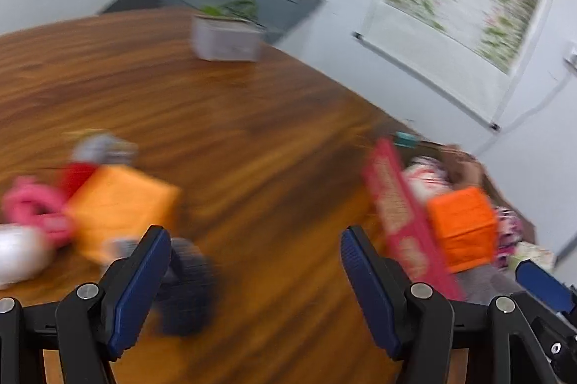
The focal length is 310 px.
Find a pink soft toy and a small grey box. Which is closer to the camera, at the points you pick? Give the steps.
Pink soft toy: pixel (35, 204), depth: about 19.7 cm
Small grey box: pixel (215, 38), depth: about 49.9 cm
Depths: 19.7 < 49.9
Closer: pink soft toy
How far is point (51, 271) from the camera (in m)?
0.180
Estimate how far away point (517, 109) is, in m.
0.894
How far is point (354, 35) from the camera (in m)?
1.386
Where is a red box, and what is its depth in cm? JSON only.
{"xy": [409, 238], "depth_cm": 25.2}
